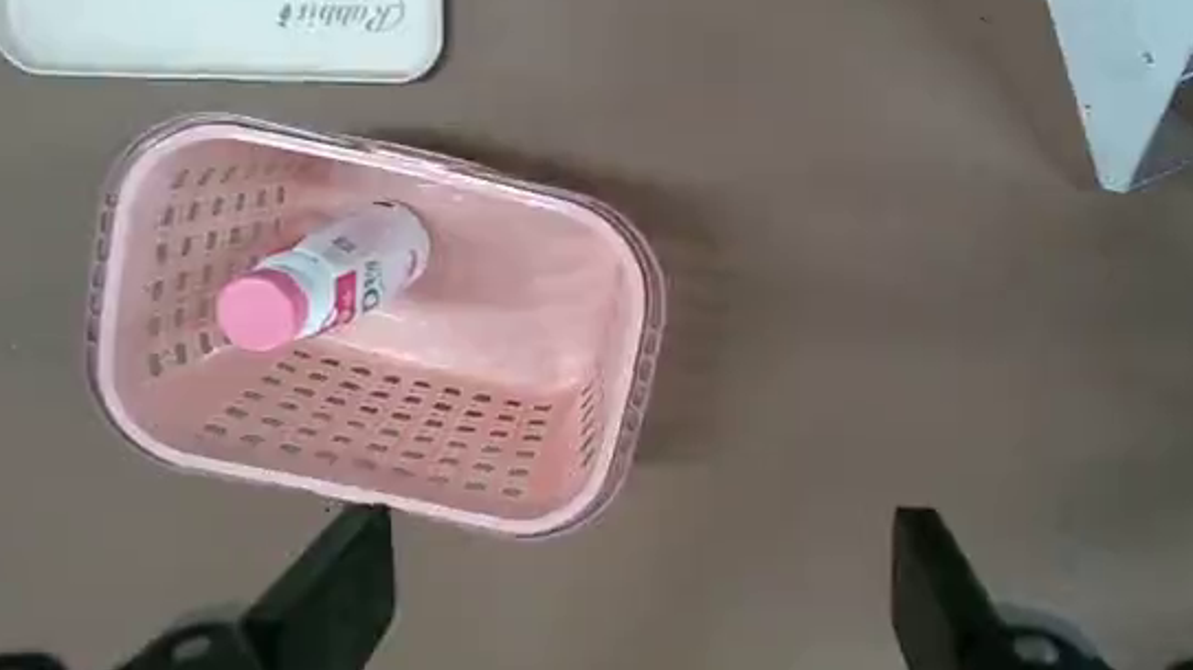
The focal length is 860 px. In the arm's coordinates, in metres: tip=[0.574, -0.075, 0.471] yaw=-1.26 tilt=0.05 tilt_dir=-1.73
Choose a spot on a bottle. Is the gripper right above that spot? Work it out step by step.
Bottle: at (306, 291)
Spot straight below the gripper: (665, 216)
Gap right in the picture ≈ -0.182 m
Gap up in the picture ≈ -0.013 m
Picture right, in the arm's axes = (cos(yaw), sin(yaw)) = (cos(-1.26), sin(-1.26)) = (0.306, -0.952)
Picture up, in the arm's axes = (-sin(yaw), cos(yaw)) = (0.952, 0.306)
Move = gap right × picture right + gap up × picture up = -0.182 × (0.306, -0.952) + (-0.013) × (0.952, 0.306) = (-0.068, 0.169) m
Goal = tip + move = (0.574, -0.075) + (-0.068, 0.169) = (0.506, 0.094) m
Length of the move = √((-0.068)² + 0.169²) = 0.182 m
Lined up (within 0.02 m)? 0.182 ≥ 0.02, so no
